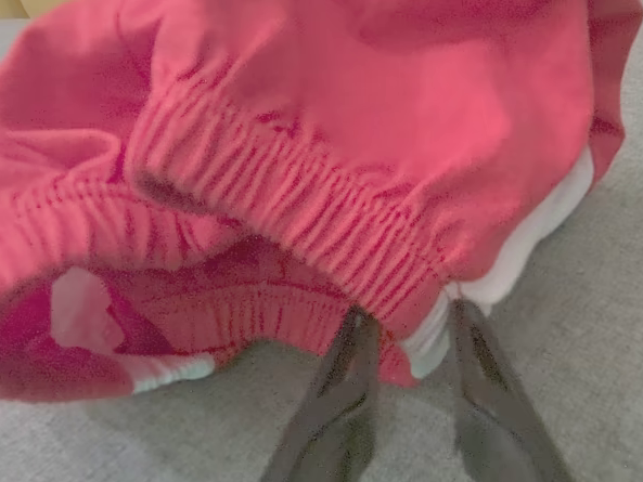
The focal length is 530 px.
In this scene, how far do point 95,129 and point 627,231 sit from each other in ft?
0.496

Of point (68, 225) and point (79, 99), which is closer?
point (68, 225)

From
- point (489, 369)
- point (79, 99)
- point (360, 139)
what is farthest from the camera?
point (79, 99)

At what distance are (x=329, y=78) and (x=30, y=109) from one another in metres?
0.063

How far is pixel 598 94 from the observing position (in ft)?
0.478

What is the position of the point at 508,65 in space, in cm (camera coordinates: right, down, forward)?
(4.2, -4.0, 11.9)

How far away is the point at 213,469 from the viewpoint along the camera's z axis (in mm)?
123

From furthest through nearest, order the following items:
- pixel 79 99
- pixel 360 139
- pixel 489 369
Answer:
pixel 79 99
pixel 360 139
pixel 489 369

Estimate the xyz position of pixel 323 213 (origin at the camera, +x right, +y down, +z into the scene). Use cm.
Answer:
(0.1, -0.5, 9.3)

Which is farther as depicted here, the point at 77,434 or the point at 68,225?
the point at 77,434

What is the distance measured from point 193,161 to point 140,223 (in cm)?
1.9

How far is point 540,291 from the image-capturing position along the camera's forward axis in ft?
0.472

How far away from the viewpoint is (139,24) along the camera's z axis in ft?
0.391

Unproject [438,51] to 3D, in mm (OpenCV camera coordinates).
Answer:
(26, -42, 118)

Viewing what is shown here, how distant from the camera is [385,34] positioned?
0.118 meters

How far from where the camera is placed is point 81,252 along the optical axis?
97 millimetres

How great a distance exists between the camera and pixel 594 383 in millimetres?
117

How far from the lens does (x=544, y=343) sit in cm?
12.9

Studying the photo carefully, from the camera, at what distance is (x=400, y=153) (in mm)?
103

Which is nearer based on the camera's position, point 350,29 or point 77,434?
point 350,29

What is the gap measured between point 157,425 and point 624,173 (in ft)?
0.577

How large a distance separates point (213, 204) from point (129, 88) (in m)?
0.047
